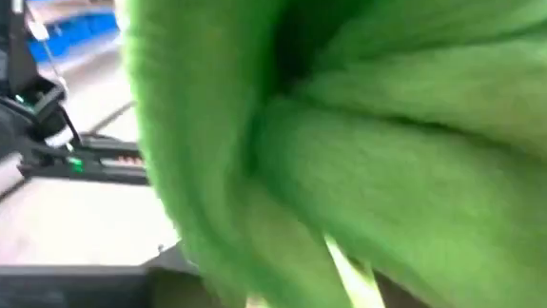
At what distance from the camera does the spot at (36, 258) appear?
The camera is 138.3 centimeters from the spot at (36, 258).
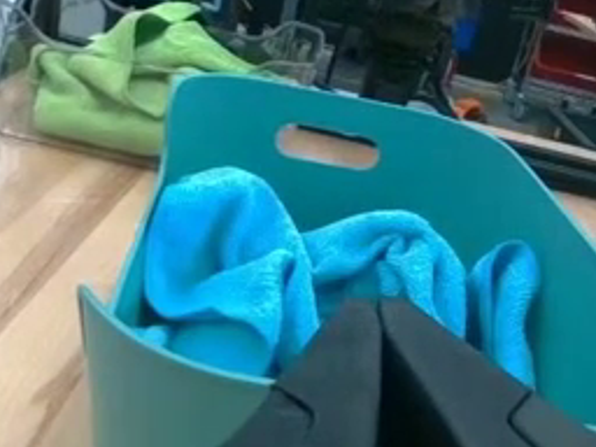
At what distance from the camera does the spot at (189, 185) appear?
The camera is 34.9 centimeters from the spot at (189, 185).
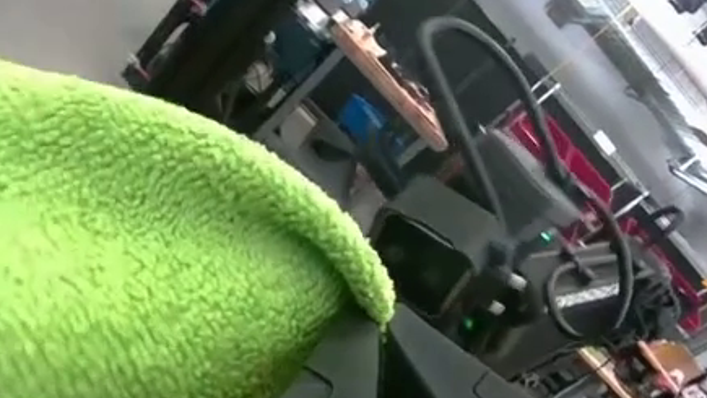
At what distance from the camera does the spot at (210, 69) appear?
The camera is 37.4 centimeters from the spot at (210, 69).
